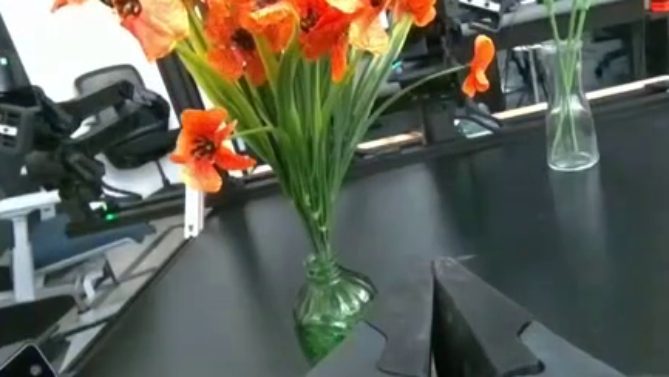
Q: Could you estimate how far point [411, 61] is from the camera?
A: Approximately 27 inches.
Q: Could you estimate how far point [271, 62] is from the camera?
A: Approximately 9 inches.
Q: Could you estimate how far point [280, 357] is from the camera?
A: Approximately 16 inches.
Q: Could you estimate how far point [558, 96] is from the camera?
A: Approximately 21 inches.
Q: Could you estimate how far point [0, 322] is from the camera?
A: Approximately 89 inches.
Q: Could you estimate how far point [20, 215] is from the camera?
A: Approximately 71 inches.
